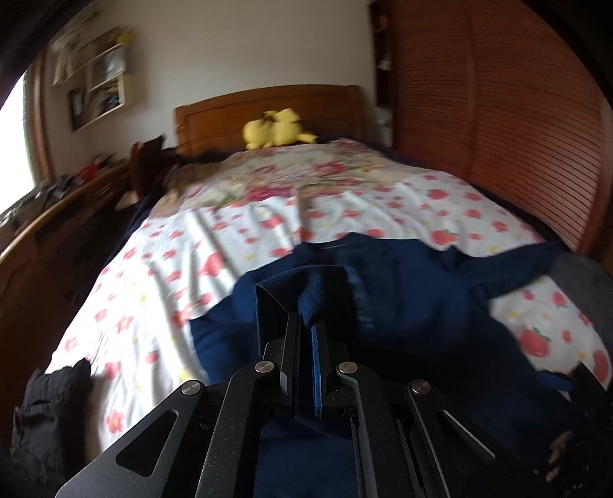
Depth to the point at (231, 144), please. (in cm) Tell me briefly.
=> Close to 145 centimeters.
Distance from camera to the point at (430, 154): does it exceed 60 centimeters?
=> Yep.
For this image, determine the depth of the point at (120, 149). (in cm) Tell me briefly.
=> Depth: 136 centimeters.
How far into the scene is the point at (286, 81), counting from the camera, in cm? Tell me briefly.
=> About 137 centimeters.
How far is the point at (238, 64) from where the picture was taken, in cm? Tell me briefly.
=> 125 centimeters or so.
